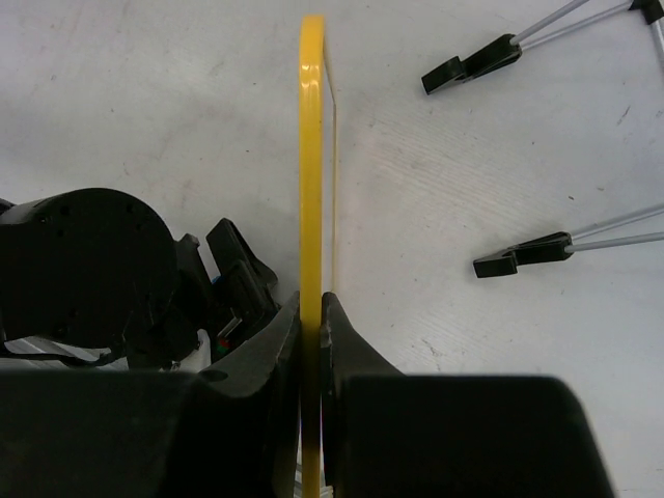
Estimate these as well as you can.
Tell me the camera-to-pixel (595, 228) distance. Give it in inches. ~12.3 in
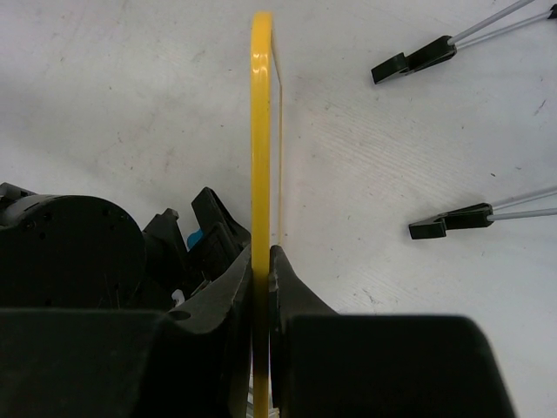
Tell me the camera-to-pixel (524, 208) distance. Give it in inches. ~12.2 in
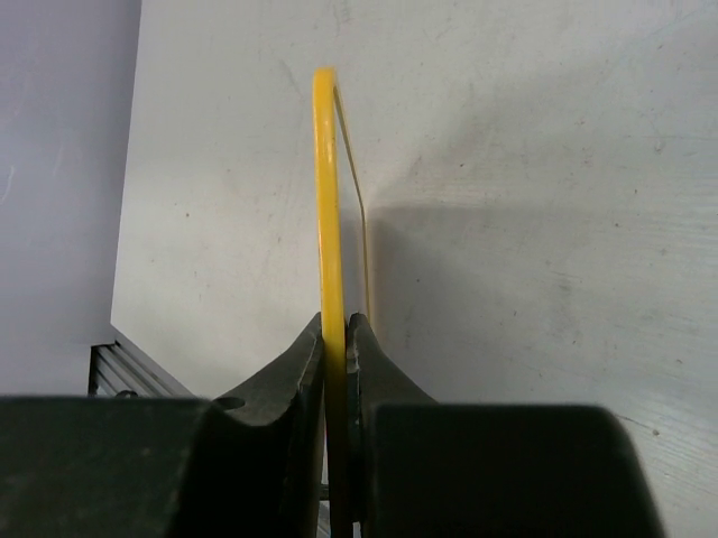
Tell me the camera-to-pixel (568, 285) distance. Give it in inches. ~9.0 in
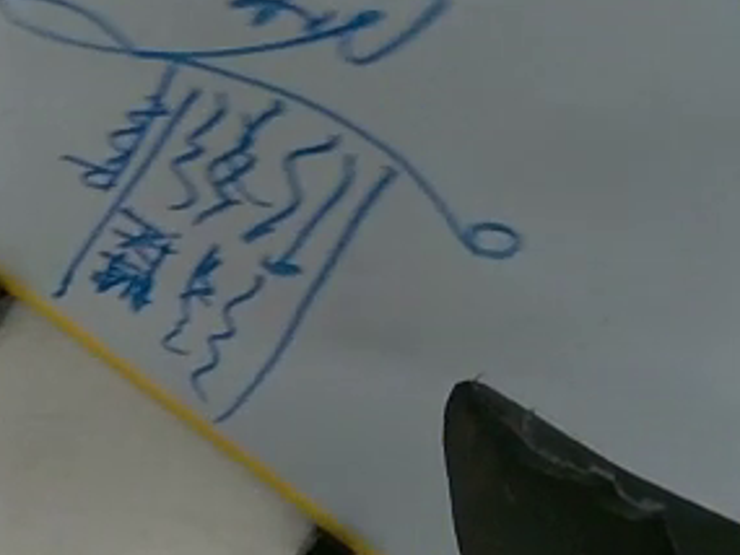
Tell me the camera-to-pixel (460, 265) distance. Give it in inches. ~10.7 in
